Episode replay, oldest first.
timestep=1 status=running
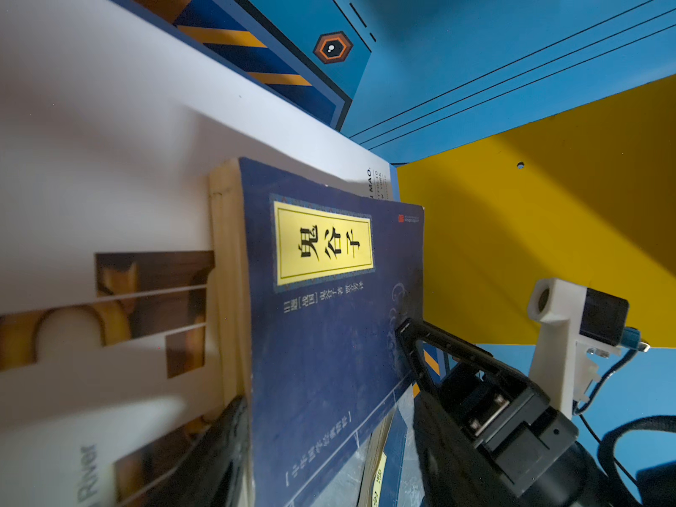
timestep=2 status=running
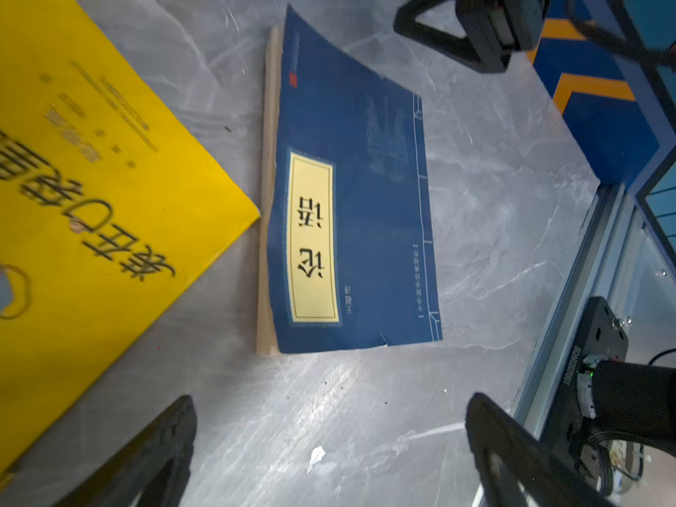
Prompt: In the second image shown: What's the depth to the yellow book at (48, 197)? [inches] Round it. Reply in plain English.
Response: Estimated at 5 inches.

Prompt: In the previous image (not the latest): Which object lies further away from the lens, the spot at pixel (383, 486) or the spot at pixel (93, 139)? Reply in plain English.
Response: The spot at pixel (383, 486) sits farther back.

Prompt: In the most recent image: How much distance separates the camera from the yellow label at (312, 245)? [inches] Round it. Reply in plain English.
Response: Somewhere near 7 inches.

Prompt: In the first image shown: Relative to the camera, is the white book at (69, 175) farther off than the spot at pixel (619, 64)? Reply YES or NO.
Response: NO

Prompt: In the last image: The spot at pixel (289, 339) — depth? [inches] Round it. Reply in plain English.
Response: Maybe 6 inches.

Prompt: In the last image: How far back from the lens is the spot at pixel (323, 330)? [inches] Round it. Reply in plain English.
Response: Around 6 inches.

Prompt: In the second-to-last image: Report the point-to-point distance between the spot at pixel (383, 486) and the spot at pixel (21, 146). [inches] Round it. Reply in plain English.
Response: Around 23 inches, point to point.

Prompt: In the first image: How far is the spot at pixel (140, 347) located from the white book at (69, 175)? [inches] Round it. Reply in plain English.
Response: Straight line: 2 inches.

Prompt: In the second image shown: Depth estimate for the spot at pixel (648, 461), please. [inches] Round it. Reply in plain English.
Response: I'd say 13 inches.

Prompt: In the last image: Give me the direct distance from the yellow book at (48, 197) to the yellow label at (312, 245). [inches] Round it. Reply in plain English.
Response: About 5 inches.

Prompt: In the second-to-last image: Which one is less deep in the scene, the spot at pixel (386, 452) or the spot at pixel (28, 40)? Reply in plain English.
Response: The spot at pixel (28, 40), I think.

